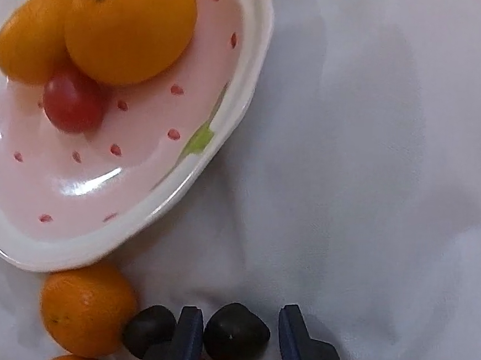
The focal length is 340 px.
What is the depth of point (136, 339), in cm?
12.1
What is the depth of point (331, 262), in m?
0.109
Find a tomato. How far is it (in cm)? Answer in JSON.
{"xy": [75, 102], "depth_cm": 13.9}
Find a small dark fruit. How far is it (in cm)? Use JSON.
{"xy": [234, 338], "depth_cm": 11.1}
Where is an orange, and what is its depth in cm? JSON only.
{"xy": [133, 15], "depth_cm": 10.9}
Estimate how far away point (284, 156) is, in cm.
11.7
